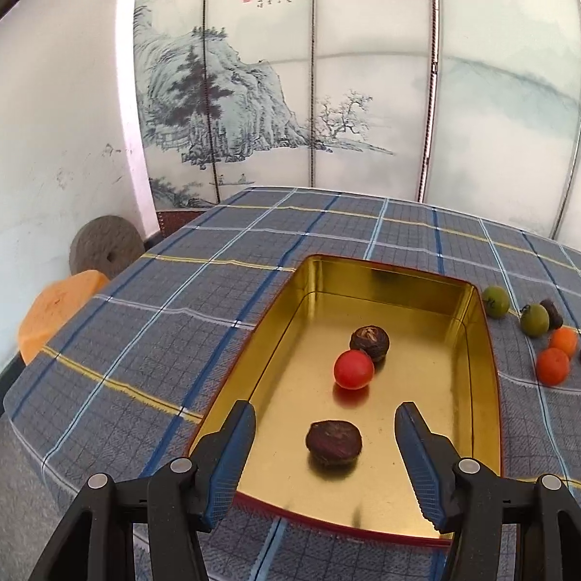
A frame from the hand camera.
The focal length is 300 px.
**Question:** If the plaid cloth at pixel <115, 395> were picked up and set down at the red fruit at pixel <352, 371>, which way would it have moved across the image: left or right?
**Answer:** right

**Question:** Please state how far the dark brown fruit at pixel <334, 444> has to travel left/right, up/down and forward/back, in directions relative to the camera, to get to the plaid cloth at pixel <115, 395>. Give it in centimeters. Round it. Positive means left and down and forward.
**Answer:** [19, -1, 5]

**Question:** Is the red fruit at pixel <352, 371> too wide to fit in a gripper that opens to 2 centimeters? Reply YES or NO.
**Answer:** YES

